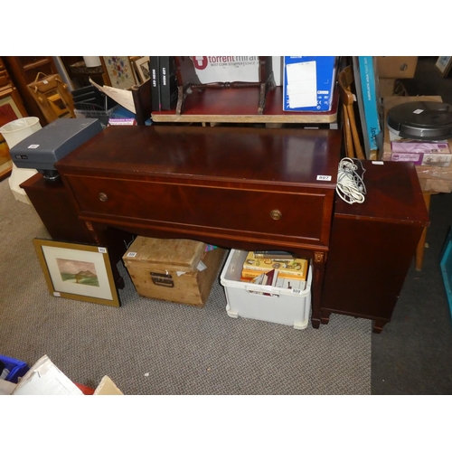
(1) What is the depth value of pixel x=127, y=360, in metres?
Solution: I'd estimate 1.928 m.
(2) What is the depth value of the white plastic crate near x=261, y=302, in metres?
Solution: I'd estimate 1.926 m.
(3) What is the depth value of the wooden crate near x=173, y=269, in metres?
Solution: I'd estimate 1.972 m.
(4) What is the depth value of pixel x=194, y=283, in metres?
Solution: I'd estimate 1.990 m.
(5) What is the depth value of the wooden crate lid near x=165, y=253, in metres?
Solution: I'd estimate 1.987 m.
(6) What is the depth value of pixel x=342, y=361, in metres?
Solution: I'd estimate 1.845 m.
